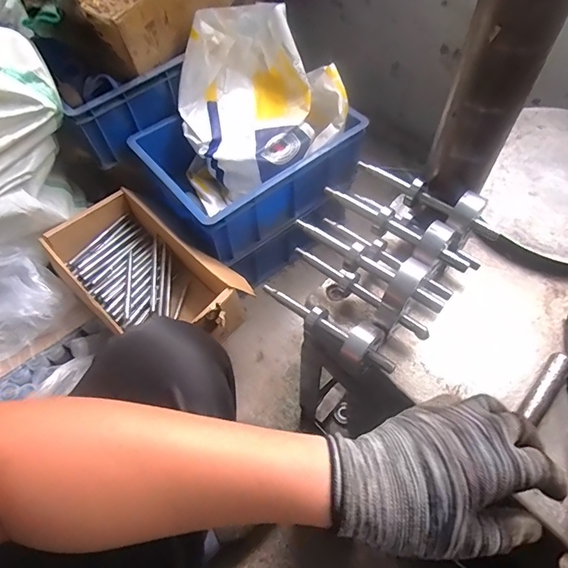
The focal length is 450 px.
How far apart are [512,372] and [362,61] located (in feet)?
3.303

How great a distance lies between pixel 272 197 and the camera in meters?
0.846

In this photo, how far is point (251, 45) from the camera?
0.909m

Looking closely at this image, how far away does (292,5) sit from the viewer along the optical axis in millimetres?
1187

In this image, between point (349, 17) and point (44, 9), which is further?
point (349, 17)

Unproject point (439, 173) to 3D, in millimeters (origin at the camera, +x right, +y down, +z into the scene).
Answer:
(162, -115, 466)

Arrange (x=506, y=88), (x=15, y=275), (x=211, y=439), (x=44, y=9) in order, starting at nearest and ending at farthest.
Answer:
1. (x=211, y=439)
2. (x=506, y=88)
3. (x=44, y=9)
4. (x=15, y=275)

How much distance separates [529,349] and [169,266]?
654 mm

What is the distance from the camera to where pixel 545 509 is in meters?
0.388

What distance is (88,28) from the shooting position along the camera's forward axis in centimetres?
76.2

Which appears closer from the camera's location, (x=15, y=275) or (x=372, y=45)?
(x=15, y=275)

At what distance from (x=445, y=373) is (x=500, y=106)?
254 millimetres

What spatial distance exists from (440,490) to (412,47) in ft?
3.671

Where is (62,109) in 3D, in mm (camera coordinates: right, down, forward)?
(-390, -308, 789)

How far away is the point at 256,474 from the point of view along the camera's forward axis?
0.303 meters

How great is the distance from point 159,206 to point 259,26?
1.357ft

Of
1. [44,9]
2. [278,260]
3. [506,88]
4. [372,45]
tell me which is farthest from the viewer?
[372,45]

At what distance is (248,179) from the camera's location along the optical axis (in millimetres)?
889

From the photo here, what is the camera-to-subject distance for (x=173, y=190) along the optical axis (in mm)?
771

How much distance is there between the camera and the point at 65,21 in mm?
751

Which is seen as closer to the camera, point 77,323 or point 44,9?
point 44,9

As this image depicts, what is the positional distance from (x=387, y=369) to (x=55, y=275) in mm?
711

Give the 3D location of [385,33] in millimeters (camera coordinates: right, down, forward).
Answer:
(250, -618, 1102)
